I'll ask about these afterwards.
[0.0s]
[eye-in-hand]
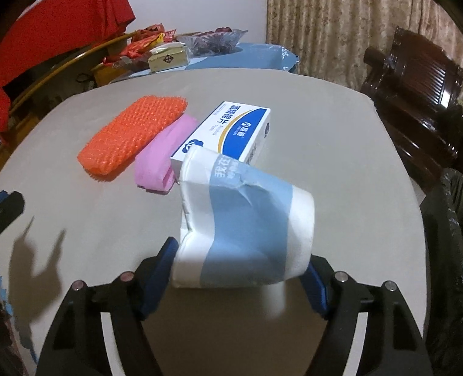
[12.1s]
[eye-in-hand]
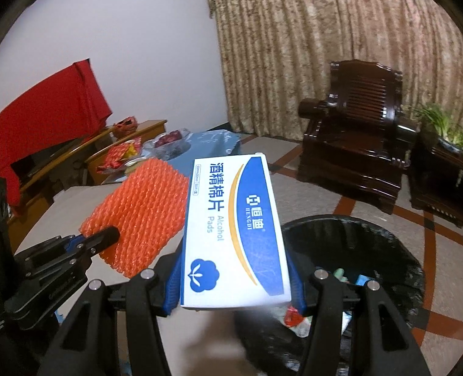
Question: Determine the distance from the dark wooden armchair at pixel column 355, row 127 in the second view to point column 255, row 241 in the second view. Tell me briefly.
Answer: About 171.2 cm, straight-line.

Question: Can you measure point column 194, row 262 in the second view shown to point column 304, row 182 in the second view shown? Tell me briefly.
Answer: approx 141.9 cm

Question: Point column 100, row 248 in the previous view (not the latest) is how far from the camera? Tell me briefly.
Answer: Maybe 12.3 cm.

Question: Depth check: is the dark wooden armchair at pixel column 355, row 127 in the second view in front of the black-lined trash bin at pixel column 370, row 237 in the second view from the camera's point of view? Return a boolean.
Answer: false

